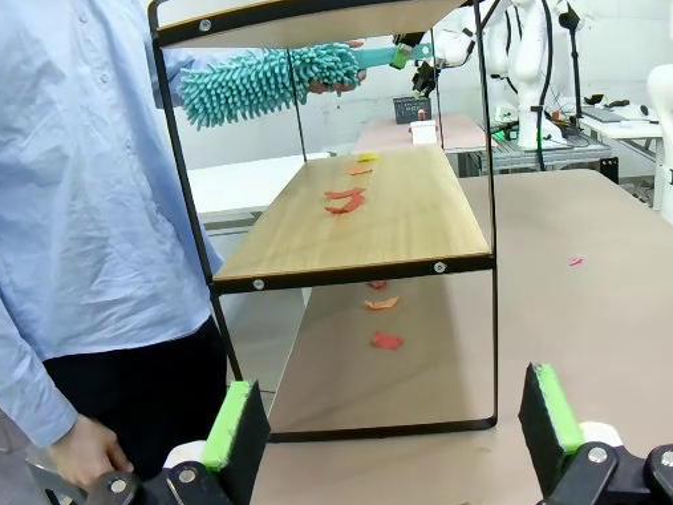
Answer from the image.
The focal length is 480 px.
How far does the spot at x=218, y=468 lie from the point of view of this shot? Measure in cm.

10.6 centimeters

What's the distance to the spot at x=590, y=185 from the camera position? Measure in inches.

36.2 inches

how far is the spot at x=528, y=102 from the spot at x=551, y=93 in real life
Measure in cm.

84.3 centimeters

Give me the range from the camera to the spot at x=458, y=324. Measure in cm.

53.1 centimeters

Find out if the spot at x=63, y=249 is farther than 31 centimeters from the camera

Yes

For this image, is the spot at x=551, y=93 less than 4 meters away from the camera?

Yes

